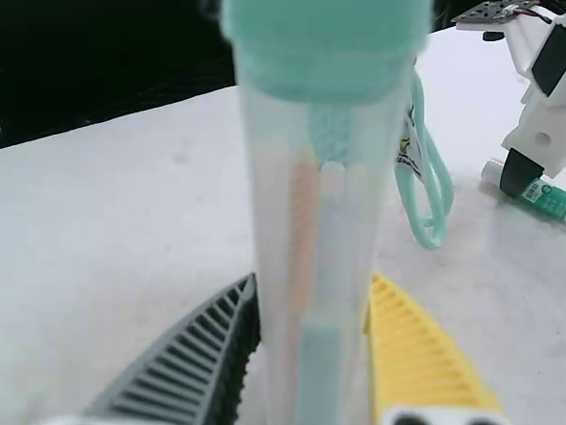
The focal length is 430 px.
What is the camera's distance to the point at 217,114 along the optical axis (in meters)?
0.43

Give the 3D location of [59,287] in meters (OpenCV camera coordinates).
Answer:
(-0.146, 0.049, 0.288)

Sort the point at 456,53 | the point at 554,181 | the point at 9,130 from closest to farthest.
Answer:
the point at 554,181 < the point at 456,53 < the point at 9,130

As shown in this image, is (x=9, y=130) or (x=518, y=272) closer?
(x=518, y=272)

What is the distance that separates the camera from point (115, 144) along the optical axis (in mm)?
402

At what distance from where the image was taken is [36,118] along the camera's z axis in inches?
23.30

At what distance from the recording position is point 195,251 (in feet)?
1.00

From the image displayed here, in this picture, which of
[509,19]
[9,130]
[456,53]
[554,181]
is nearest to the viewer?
[509,19]

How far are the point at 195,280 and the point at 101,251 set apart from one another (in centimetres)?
7.6

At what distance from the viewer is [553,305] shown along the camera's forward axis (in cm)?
25.3

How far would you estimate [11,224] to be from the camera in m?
0.33

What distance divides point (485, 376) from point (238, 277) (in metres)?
0.15

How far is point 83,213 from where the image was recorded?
1.108ft

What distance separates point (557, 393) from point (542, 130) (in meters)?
0.15

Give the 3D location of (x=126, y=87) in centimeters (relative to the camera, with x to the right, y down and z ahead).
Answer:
(-21.9, -17.4, 61.0)

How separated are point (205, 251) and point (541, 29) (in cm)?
25.4

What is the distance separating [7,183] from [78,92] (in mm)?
257

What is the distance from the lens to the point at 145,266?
0.972ft

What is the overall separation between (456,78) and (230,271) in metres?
0.32

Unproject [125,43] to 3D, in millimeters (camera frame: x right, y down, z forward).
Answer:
(-206, -220, 570)

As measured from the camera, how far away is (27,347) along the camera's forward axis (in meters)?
0.26

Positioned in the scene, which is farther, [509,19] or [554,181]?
[554,181]

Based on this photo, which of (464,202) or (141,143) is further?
(141,143)
